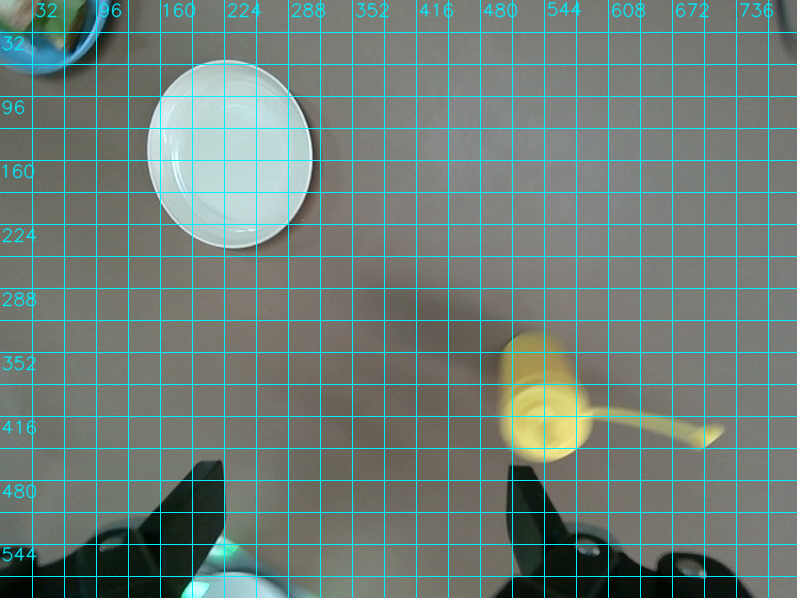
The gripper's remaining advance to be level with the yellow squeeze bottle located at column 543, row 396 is 19.0 centimetres.
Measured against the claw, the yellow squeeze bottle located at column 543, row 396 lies right.
